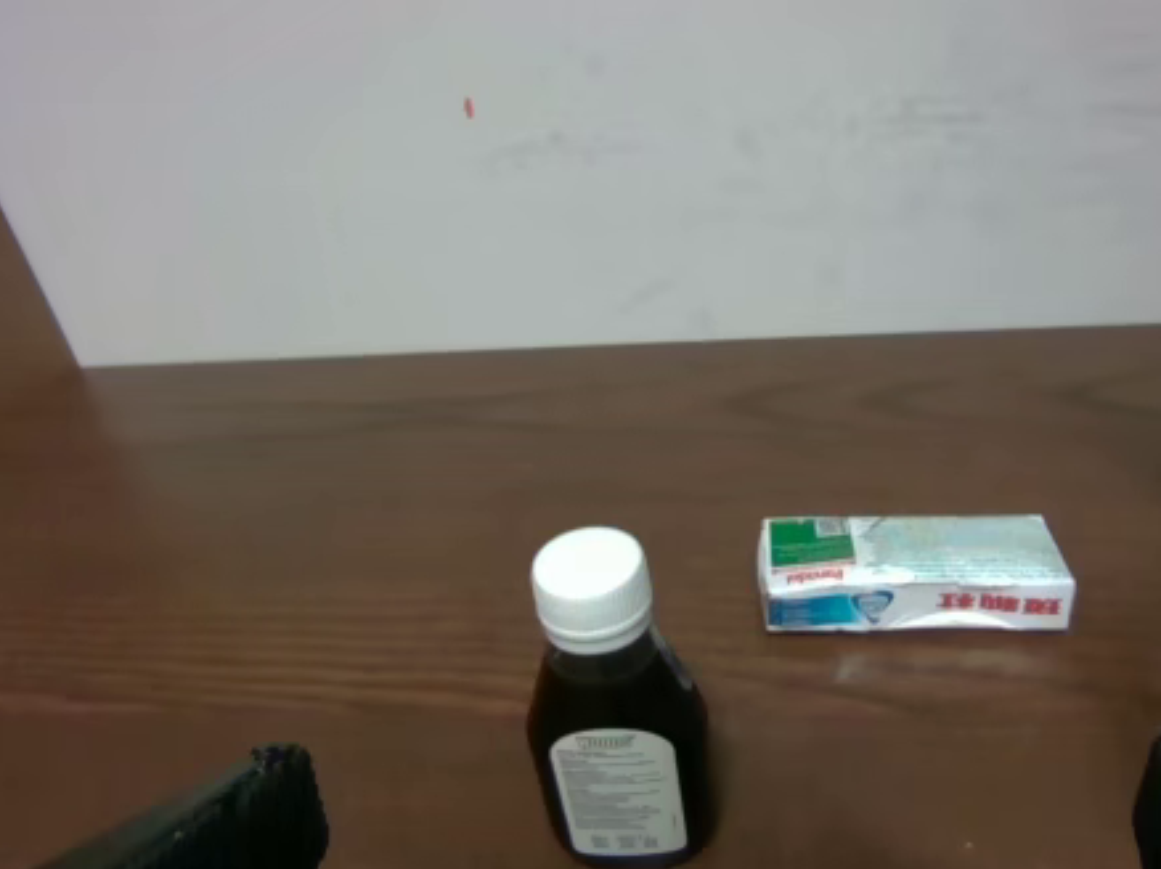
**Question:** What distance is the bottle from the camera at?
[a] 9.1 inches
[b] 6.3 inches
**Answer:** a

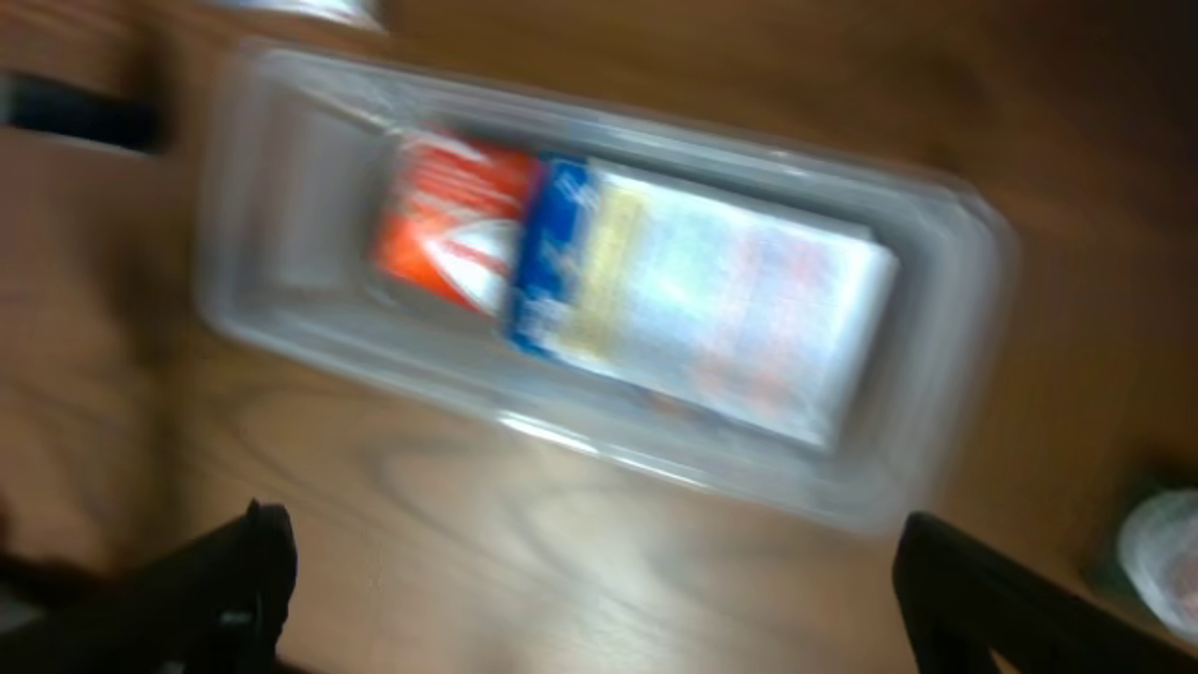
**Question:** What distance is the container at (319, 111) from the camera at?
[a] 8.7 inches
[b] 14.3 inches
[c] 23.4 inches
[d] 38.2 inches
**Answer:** b

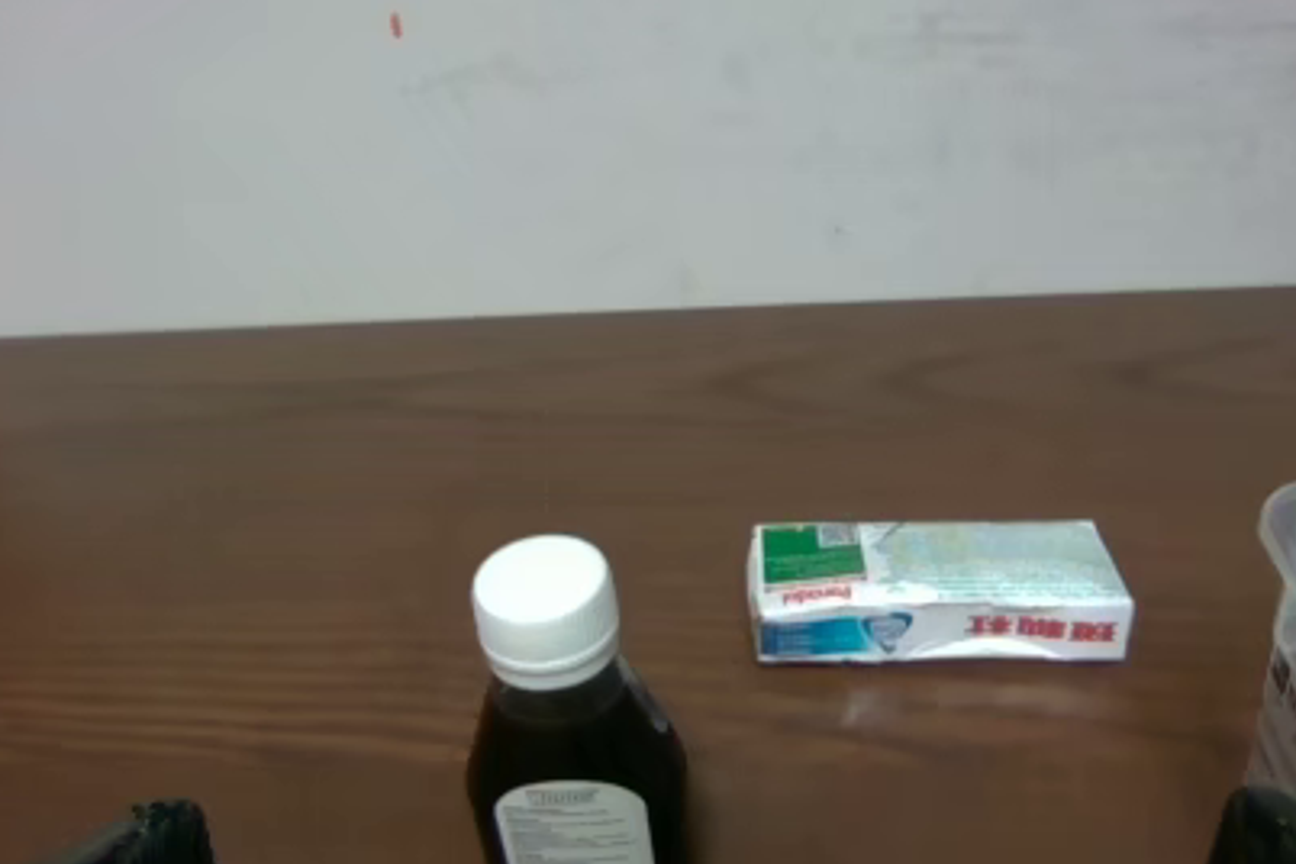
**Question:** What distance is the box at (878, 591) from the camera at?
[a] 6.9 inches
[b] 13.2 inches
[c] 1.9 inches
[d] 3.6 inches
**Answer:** b

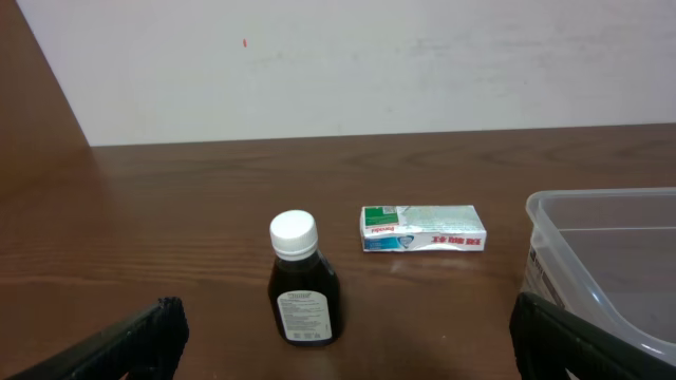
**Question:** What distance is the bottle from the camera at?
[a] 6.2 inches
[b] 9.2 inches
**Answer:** b

